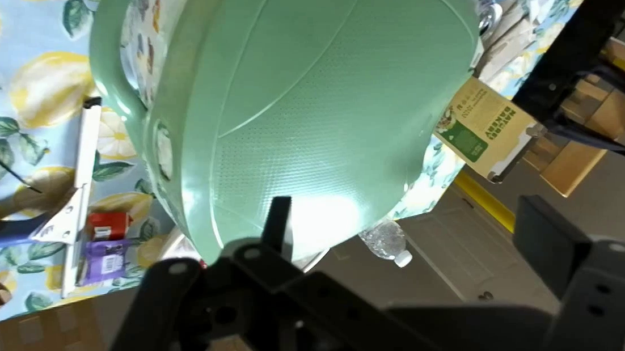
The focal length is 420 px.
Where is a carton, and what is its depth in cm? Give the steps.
Location: (486, 128)
Opposite edges: (461, 158), (502, 96)
Size in pixels = √((502 − 461)² + (158 − 96)²) = 74 px
Actual size ≈ 13.5 cm
Depth = focal length × actual size ÷ size in pixels = 420 × 13.5 ÷ 74 = 76.6 cm
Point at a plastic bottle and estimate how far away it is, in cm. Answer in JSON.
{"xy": [387, 241], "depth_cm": 64.9}
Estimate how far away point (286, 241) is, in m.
0.134
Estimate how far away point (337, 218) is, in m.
0.342
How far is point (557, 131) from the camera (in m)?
1.044
